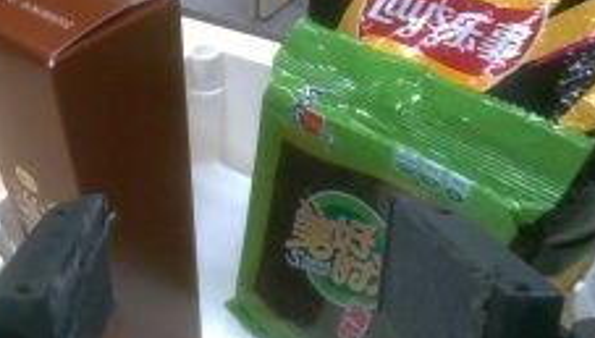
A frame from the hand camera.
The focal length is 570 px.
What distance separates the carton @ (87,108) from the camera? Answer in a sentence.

The depth is 15.2cm.

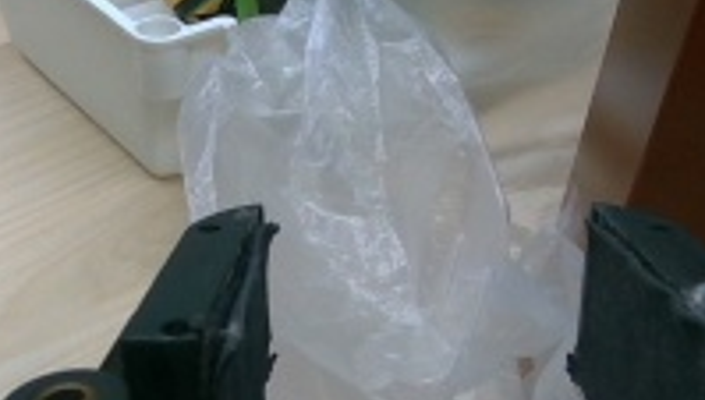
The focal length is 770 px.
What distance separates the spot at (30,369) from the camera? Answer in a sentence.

The depth is 25.2cm.

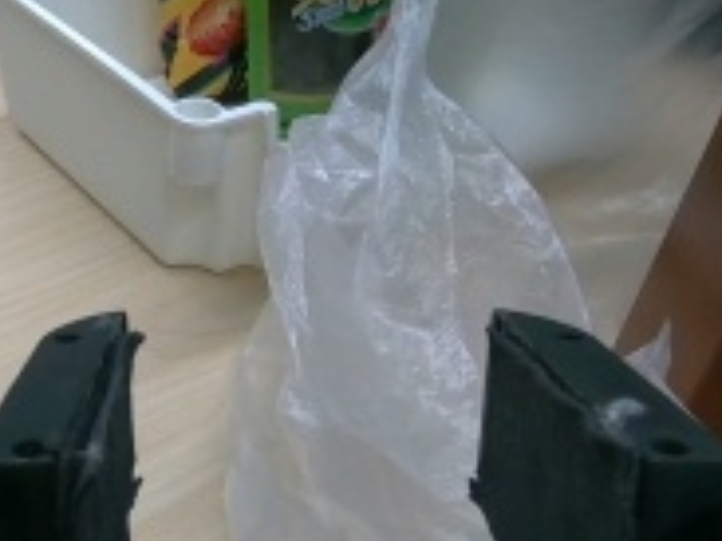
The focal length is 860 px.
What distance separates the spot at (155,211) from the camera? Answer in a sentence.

The depth is 32.6cm.

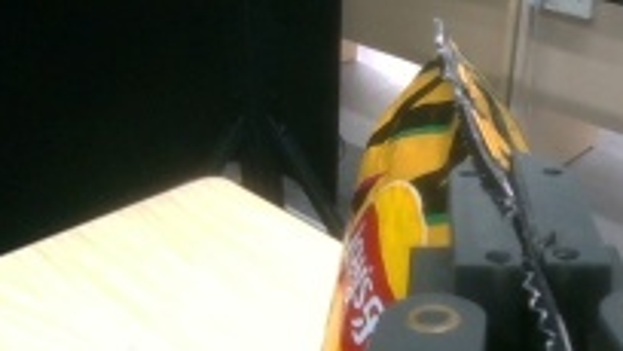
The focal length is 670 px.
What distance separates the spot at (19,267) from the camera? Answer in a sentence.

The depth is 63.2cm.

